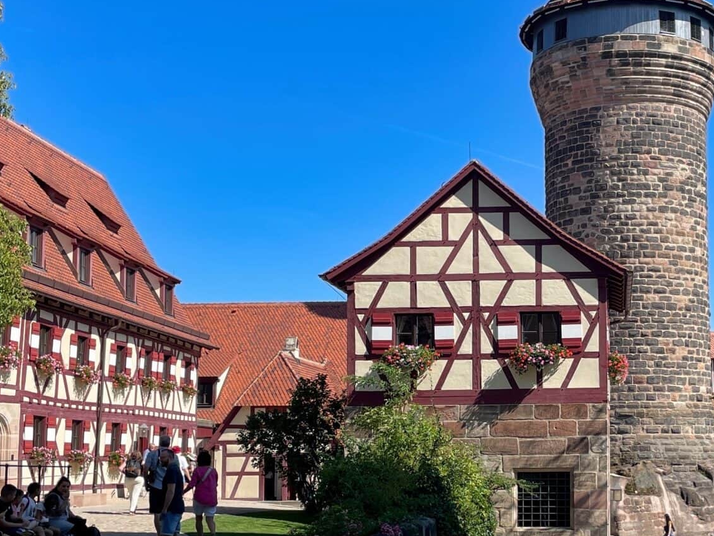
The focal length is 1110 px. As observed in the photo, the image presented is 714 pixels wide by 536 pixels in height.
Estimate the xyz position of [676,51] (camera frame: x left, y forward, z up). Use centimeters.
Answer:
(-915, 3133, 624)

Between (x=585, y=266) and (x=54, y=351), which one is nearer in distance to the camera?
(x=585, y=266)

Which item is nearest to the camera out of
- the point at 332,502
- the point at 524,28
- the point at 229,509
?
the point at 332,502

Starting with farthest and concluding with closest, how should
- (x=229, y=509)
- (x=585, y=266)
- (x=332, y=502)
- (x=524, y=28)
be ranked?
(x=524, y=28) > (x=229, y=509) > (x=585, y=266) > (x=332, y=502)

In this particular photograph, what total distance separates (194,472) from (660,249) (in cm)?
1703

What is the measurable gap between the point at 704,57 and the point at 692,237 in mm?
5307

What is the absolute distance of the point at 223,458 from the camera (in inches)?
1486

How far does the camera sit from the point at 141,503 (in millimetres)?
27712

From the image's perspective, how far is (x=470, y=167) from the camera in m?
22.3

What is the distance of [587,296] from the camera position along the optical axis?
21.5 metres

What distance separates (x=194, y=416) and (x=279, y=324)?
28.0 feet

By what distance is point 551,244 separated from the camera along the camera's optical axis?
21841 mm

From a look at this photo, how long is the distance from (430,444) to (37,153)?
65.6ft

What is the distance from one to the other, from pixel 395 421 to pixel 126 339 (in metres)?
16.2

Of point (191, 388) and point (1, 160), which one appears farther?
point (191, 388)

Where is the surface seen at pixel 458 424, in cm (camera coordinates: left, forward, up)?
(-198, 2162, -307)

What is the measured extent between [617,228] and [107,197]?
16811 mm

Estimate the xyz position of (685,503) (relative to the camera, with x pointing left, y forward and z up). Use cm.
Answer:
(-941, 3052, -676)

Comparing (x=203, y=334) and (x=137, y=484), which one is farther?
(x=203, y=334)

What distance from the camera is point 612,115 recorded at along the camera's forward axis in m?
31.3

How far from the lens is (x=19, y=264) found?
20.9 meters

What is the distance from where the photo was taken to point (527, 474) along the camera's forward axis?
21385mm

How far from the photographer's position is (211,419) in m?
42.2
